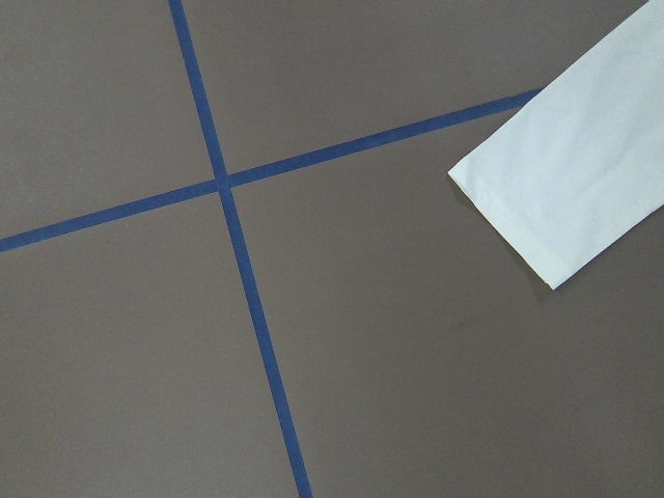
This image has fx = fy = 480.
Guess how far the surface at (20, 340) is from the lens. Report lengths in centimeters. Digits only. 38.0
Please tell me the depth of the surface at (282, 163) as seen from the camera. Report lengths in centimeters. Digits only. 37.5
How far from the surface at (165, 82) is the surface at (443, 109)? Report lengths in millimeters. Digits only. 218
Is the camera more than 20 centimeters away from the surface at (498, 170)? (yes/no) yes
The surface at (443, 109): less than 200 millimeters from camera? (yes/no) no
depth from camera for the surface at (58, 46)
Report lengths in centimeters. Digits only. 38.3
